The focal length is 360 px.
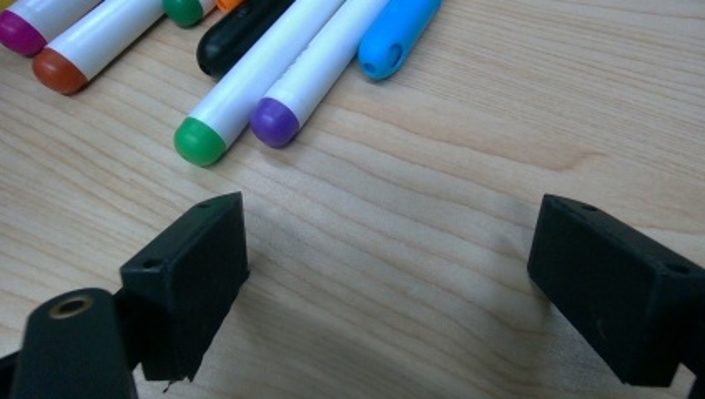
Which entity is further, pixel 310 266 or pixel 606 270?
pixel 310 266

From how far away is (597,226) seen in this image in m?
0.070

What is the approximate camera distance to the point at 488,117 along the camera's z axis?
12.7 cm

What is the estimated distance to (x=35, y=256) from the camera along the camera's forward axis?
106 mm

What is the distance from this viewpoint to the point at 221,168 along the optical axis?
0.390 ft

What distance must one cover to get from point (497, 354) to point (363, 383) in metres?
0.035

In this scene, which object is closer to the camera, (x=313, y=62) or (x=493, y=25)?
(x=313, y=62)

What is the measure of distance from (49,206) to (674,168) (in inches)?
7.93

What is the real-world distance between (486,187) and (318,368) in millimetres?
73

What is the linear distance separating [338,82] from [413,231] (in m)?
0.065

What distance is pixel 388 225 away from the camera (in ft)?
0.358

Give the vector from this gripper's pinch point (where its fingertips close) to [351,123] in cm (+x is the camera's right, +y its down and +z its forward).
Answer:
(-0.9, -3.3, 1.4)

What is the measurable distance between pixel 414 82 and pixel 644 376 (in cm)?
10.8

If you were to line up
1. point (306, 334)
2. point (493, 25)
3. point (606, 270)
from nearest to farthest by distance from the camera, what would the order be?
point (606, 270)
point (306, 334)
point (493, 25)

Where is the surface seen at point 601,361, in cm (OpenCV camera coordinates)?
(6.4, 4.1, 9.1)

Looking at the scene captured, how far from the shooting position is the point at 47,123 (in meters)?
0.128

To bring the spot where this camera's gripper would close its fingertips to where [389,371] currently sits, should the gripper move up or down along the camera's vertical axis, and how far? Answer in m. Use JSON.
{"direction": "down", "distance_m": 0.037}

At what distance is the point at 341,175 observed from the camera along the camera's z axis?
0.117 m

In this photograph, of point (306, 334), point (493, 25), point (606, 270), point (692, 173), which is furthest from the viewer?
point (493, 25)

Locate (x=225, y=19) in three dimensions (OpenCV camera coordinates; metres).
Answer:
(-0.046, -0.065, 0.130)

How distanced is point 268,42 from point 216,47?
0.059 feet

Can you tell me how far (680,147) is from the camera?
121 millimetres

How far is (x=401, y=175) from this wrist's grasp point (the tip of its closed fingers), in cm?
1.7

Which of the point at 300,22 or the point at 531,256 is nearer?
the point at 531,256

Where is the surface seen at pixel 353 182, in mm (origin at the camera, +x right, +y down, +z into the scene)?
(0, -5, 116)

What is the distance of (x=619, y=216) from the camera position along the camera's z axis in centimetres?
11.0

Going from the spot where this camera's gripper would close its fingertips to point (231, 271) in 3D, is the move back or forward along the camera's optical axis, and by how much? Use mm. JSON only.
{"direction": "back", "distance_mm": 31}
